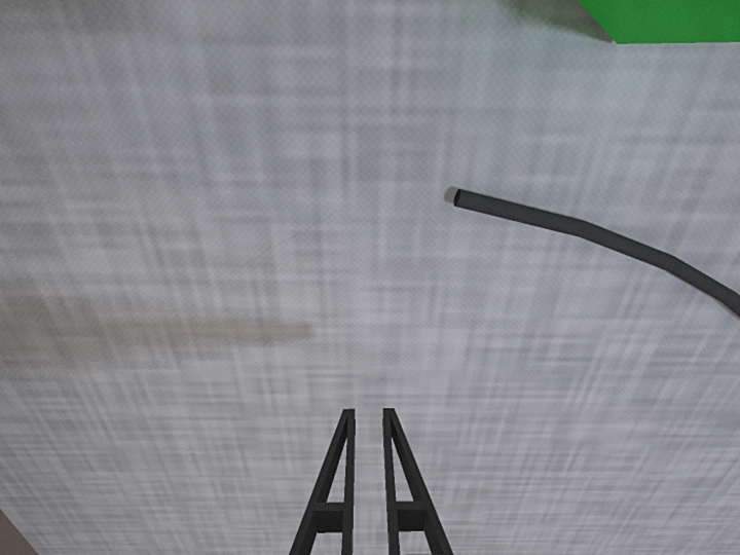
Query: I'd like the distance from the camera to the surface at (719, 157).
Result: It's roughly 11.5 centimeters from the lens.
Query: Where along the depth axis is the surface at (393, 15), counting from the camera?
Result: Depth: 9.7 centimeters.
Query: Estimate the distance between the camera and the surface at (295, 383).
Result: Its depth is about 16.0 centimeters.
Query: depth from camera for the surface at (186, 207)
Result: Depth: 12.1 centimeters.
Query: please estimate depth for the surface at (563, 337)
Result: Around 14.9 centimeters.
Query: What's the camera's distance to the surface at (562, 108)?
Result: Looks like 10.8 centimeters.
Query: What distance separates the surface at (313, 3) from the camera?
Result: Its depth is about 9.5 centimeters.
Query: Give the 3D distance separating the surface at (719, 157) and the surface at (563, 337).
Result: Roughly 7.3 centimeters.
